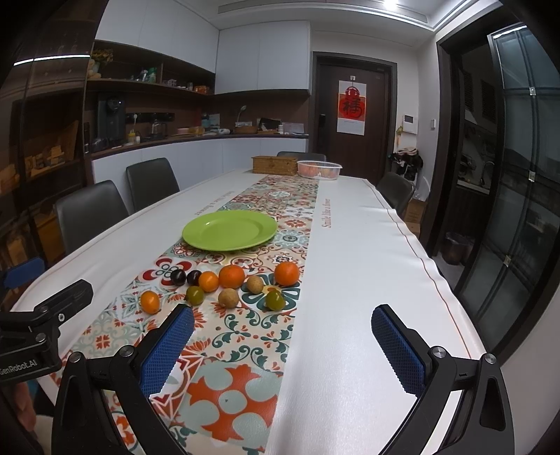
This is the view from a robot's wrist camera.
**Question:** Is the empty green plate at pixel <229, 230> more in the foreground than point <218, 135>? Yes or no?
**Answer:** Yes.

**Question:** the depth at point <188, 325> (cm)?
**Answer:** 9.9 cm.

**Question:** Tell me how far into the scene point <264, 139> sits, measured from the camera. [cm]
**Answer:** 202.4 cm.

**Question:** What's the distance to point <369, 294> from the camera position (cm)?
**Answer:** 31.9 cm.

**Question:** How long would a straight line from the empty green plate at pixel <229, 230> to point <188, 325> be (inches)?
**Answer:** 16.2 in.

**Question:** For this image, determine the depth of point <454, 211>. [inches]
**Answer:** 63.3 in.

